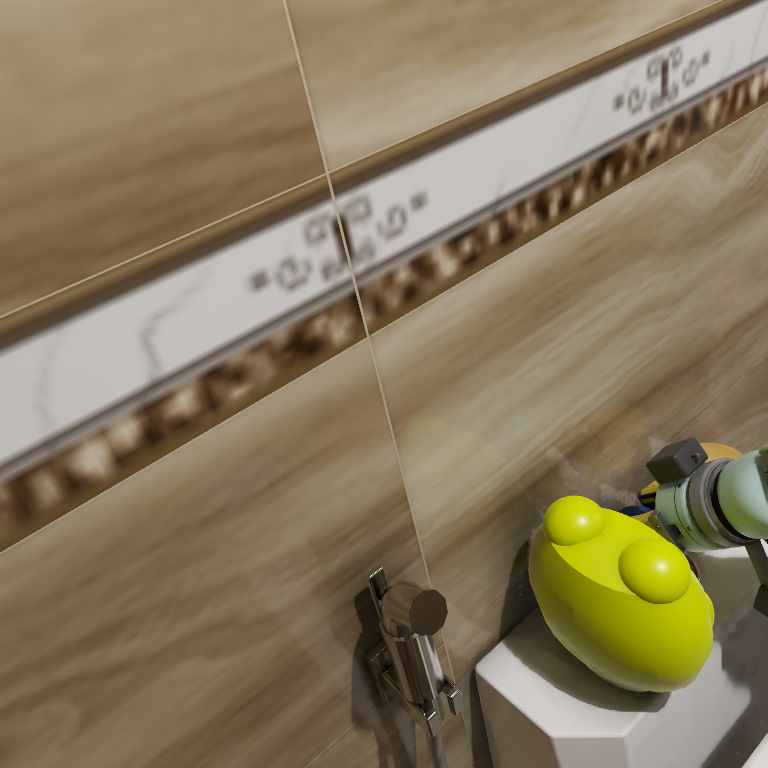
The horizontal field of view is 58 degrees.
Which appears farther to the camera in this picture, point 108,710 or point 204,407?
point 108,710

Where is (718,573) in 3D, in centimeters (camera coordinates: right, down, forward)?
(30.7, 17.4, 63.9)

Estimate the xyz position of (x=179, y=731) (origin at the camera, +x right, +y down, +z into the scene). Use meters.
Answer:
(-0.125, 0.213, 0.426)

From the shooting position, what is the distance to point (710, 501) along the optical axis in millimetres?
534

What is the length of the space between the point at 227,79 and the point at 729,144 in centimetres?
47.1

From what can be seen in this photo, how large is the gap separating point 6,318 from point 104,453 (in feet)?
0.26

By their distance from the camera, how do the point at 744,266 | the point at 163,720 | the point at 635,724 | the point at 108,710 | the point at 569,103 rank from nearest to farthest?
the point at 108,710
the point at 163,720
the point at 569,103
the point at 635,724
the point at 744,266

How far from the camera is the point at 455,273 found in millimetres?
443

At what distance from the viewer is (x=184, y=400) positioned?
0.35 meters

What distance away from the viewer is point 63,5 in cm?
26.5

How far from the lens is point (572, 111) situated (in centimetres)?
46.1

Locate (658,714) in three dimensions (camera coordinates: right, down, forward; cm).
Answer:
(22.2, 26.7, 56.2)

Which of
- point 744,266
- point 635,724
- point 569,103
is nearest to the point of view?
point 569,103

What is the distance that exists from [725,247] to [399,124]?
1.372ft

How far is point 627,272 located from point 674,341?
0.13 metres

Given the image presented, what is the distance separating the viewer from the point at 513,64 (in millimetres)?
416

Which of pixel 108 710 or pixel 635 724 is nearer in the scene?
pixel 108 710

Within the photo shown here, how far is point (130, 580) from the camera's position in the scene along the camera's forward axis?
0.37 m

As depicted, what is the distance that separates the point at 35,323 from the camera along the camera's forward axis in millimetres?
296

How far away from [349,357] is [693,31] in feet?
1.19

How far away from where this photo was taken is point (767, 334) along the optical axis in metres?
0.79

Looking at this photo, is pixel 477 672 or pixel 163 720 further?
pixel 477 672

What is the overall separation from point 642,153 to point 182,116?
36.3 centimetres
